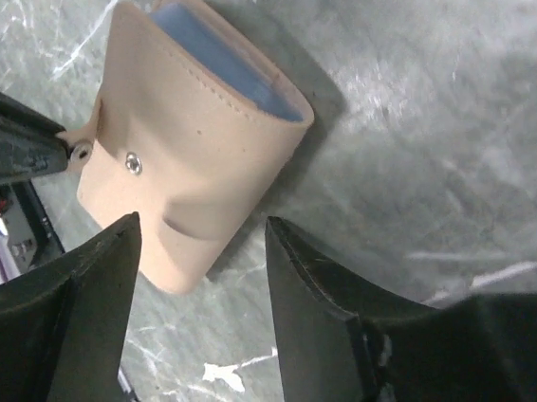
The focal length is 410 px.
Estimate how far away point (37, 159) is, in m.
0.14
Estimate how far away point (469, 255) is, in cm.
10.6
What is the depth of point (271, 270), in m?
0.12
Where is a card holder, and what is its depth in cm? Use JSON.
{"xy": [202, 119], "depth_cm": 12.4}
